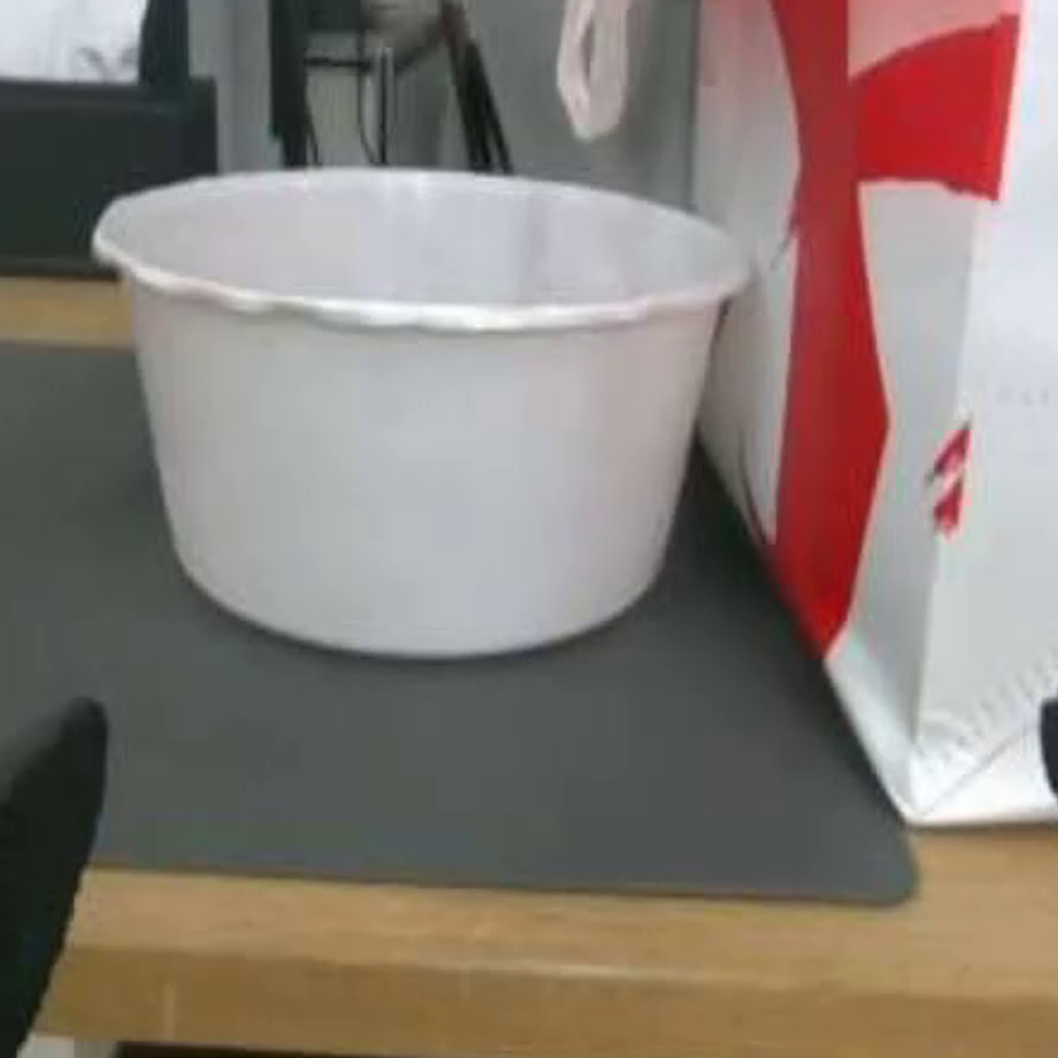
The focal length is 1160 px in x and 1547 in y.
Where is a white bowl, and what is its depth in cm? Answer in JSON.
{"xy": [423, 383], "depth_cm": 33.5}
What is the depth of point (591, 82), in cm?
38.7
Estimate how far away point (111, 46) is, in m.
0.796
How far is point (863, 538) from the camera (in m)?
0.323
